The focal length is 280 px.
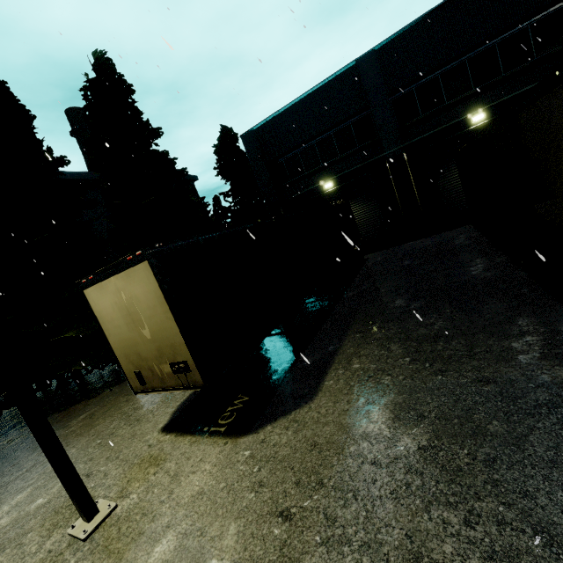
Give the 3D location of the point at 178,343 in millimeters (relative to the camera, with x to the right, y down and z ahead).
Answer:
(-1730, 1038, 4711)

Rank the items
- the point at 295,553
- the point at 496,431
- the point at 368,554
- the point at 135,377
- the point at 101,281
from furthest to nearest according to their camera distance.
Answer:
the point at 135,377 > the point at 101,281 > the point at 496,431 > the point at 295,553 > the point at 368,554

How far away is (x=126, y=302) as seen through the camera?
498 cm

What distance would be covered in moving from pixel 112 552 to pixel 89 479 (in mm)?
2355

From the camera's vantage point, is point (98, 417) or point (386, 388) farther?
point (98, 417)

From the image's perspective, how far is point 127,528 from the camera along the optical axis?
398 cm

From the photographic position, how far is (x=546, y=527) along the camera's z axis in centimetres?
234

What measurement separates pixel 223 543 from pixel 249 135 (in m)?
19.9

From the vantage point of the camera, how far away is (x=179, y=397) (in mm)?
7582

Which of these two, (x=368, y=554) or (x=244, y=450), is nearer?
(x=368, y=554)

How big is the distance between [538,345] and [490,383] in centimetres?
119

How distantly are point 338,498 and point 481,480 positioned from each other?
1508 millimetres

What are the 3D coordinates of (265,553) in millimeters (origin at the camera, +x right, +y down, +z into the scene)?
(-171, 2866, 2963)

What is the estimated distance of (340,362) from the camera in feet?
20.2

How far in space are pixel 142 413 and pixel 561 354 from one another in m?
8.75

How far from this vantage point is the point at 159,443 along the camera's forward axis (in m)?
5.75

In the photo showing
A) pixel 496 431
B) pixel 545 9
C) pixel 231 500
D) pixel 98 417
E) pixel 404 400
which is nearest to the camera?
pixel 496 431

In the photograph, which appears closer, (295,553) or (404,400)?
(295,553)

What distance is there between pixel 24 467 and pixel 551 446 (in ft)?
34.5

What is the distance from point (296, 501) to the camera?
3395mm

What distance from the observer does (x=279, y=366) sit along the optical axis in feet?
23.4

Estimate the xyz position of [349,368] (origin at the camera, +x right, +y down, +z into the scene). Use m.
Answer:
(1.41, 1.79, 5.81)

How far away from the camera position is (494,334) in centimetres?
507
